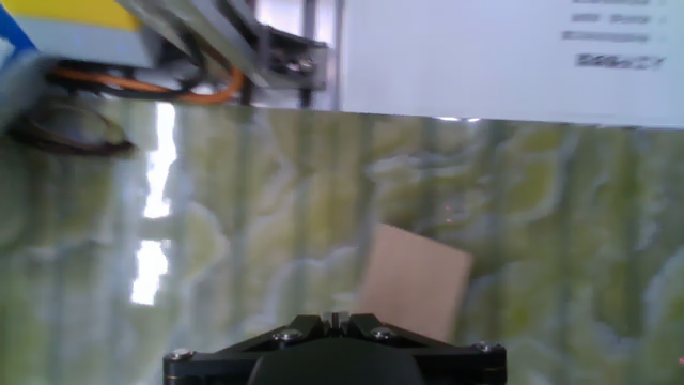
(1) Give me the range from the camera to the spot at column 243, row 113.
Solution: ~0.315 m.
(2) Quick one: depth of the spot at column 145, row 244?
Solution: ~0.316 m.
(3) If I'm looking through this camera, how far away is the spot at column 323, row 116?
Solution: ~0.310 m.
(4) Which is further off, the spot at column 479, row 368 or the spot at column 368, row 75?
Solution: The spot at column 368, row 75.
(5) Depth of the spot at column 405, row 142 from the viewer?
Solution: ~0.304 m.
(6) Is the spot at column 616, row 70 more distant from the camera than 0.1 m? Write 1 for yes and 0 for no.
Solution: 1
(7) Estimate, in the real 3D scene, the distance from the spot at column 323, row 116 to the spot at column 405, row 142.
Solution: ~0.055 m.
